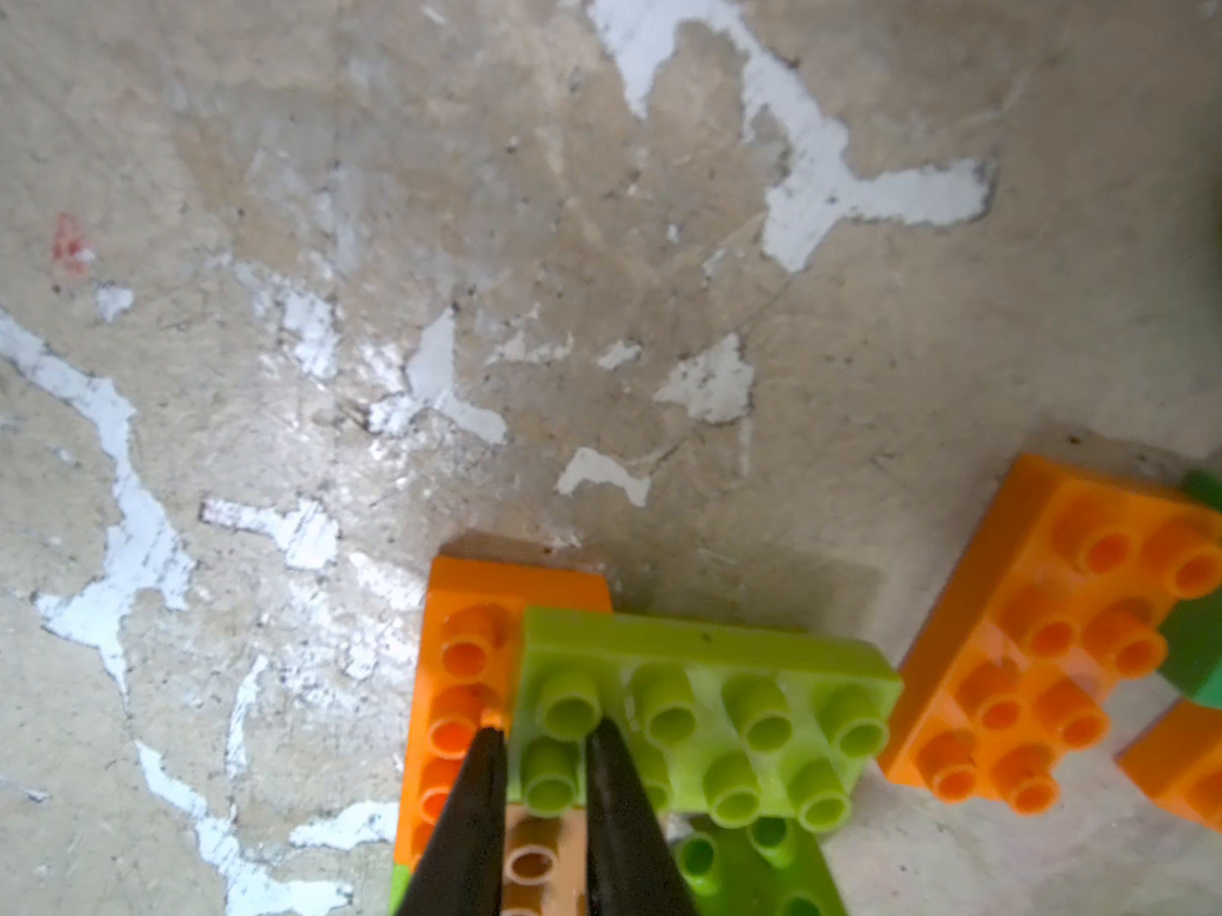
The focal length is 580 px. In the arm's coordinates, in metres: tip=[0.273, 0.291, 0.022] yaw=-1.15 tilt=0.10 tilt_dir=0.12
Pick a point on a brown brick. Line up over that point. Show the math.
Brown brick: at (528, 868)
Spot straight below the gripper: (545, 756)
Offset right in the image ≈ -0.003 m
Offset up in the image ≈ -0.023 m
Image right, in the arm's axes = (cos(yaw), sin(yaw)) = (cos(-1.15), sin(-1.15)) = (0.408, -0.913)
Image up, in the arm's axes = (-sin(yaw), cos(yaw)) = (0.913, 0.408)
Move = offset right × image right + offset up × image up = -0.003 × (0.408, -0.913) + (-0.023) × (0.913, 0.408) = (-0.022, -0.007) m
Goal = tip + move = (0.273, 0.291) + (-0.022, -0.007) = (0.251, 0.284) m
Length of the move = √((-0.022)² + (-0.007)²) = 0.023 m
Already lined up (within 0.02 m)? 0.023 ≥ 0.02, so no
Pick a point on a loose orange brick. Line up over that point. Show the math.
Loose orange brick: at (1053, 636)
Spot straight below the gripper: (545, 756)
Offset right in the image ≈ 0.087 m
Offset up in the image ≈ 0.015 m
Image right, in the arm's axes = (cos(yaw), sin(yaw)) = (cos(-1.15), sin(-1.15)) = (0.408, -0.913)
Image up, in the arm's axes = (-sin(yaw), cos(yaw)) = (0.913, 0.408)
Move = offset right × image right + offset up × image up = 0.087 × (0.408, -0.913) + 0.015 × (0.913, 0.408) = (0.049, -0.073) m
Goal = tip + move = (0.273, 0.291) + (0.049, -0.073) = (0.322, 0.218) m
Length of the move = √(0.049² + (-0.073)²) = 0.088 m
Already lined up (within 0.02 m)? 0.088 ≥ 0.02, so no
